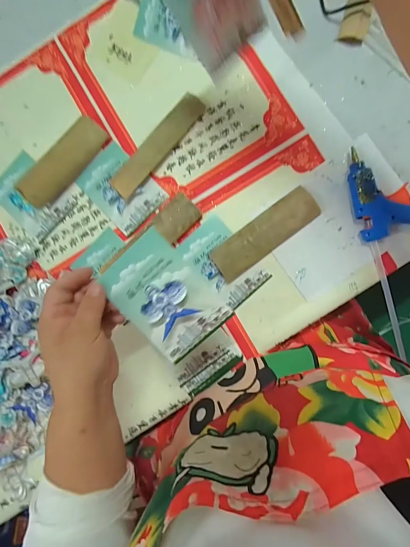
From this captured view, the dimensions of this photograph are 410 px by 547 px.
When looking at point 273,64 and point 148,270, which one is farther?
point 273,64

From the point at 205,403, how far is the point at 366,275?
0.27 metres

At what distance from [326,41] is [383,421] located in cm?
49.3

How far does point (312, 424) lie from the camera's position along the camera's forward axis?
0.22 metres

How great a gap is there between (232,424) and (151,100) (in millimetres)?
450

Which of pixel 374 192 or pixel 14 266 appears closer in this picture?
pixel 374 192

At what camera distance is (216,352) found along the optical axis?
40.1 cm

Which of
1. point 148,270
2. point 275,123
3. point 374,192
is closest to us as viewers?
point 148,270

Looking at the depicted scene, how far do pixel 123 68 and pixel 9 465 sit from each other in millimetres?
615

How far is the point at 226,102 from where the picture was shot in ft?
1.39

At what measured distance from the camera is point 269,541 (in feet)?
0.57

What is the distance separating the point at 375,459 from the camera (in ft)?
0.58

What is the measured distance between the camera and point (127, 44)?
1.443ft

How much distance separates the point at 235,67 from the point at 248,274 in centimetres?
30.3

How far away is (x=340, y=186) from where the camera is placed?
401 millimetres

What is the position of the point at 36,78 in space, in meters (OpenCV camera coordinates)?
(-0.263, -0.305, 0.451)

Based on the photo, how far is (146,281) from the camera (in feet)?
0.96

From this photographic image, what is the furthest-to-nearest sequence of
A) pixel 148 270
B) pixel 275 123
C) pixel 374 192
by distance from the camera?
pixel 275 123 > pixel 374 192 > pixel 148 270

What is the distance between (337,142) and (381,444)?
373 millimetres

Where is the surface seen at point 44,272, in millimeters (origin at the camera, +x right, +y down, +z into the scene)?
(-244, -2, 440)

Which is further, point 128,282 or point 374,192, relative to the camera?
point 374,192

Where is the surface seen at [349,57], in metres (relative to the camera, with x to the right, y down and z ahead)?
(0.204, -0.304, 0.406)

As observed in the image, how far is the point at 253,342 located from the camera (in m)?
0.40
